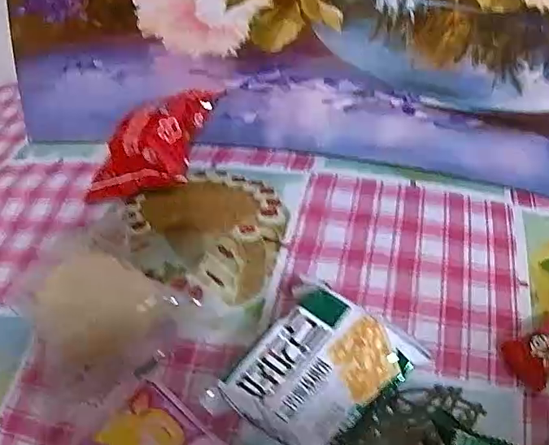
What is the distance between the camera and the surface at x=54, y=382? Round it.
22 centimeters
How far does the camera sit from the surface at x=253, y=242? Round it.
27 centimeters
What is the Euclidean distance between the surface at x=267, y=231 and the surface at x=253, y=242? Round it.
1 centimeter
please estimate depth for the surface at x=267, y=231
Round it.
28 centimeters
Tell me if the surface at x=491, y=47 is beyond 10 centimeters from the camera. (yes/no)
yes
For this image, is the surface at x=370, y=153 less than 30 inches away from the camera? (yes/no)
yes
